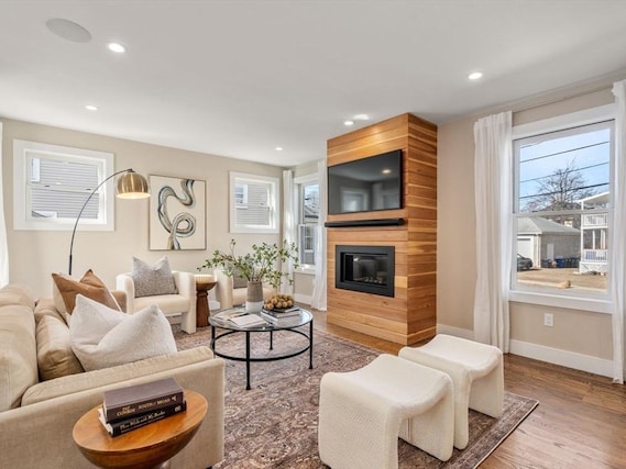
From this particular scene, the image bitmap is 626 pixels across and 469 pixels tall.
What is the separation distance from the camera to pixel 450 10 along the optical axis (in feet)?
6.61

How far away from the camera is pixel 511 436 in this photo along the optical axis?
2048mm

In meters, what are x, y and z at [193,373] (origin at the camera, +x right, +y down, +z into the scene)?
(-0.54, 0.63, 1.48)

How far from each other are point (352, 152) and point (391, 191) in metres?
0.86

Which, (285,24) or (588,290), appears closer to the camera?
(285,24)

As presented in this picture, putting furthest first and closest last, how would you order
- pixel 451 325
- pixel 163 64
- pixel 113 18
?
pixel 451 325 > pixel 163 64 > pixel 113 18

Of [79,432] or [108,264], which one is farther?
[108,264]

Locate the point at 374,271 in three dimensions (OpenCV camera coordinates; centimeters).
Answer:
(76, 46, 412)

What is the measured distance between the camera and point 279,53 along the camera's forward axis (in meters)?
2.48

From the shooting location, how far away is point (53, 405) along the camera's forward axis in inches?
45.9

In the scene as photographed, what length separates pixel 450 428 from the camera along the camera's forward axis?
1.79 m

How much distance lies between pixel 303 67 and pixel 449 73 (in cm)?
122

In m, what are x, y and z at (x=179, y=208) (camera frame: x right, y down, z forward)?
(-2.03, -0.40, 5.04)

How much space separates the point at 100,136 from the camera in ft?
14.3

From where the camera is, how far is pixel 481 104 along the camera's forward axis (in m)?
3.49

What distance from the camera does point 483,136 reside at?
141 inches

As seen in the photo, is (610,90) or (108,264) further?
(108,264)

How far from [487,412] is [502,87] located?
2.74 m

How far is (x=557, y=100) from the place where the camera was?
3.18m

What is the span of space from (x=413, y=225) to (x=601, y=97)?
1.96 m

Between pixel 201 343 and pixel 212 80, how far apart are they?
2.71 metres

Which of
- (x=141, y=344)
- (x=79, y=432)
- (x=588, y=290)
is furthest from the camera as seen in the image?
(x=588, y=290)

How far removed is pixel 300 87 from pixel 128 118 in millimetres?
2106
